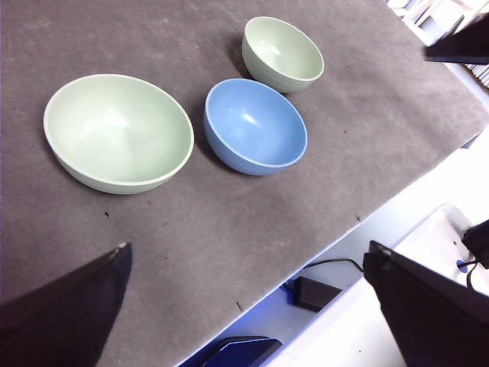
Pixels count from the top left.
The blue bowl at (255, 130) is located 368 millimeters from the end effector's fingertips.
